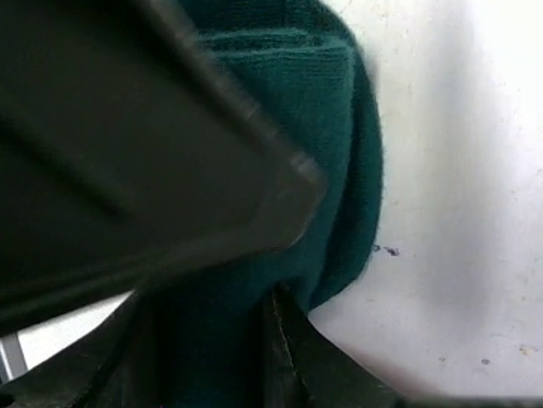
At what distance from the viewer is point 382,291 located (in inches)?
5.63

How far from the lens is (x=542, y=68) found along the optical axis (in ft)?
0.348

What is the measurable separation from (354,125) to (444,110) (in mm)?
18

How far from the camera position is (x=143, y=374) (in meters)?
0.104

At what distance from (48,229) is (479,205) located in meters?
0.086

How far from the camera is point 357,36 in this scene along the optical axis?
0.401ft

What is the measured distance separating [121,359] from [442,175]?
0.073 m

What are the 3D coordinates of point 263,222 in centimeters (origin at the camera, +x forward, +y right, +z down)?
(9.3, -0.1, 0.3)

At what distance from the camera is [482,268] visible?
0.127 metres

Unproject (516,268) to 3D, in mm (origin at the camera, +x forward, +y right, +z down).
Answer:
(123, 50, 13)

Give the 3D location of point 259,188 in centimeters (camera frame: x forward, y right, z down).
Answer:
(9.1, -0.2, -0.2)

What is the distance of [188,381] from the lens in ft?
0.425

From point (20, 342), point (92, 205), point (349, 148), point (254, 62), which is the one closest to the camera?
point (92, 205)

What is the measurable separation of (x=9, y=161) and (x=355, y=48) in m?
0.077

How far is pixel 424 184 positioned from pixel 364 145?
1.5cm

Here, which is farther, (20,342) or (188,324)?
(20,342)

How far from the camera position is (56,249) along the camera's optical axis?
7.3cm

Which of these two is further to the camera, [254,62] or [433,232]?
[433,232]

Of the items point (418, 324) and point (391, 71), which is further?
point (418, 324)

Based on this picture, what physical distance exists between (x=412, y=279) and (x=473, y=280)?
0.53 inches

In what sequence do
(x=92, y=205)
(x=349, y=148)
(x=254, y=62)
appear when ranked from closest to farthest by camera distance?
1. (x=92, y=205)
2. (x=254, y=62)
3. (x=349, y=148)

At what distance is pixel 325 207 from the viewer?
12.4 centimetres

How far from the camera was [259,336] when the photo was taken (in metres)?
0.131
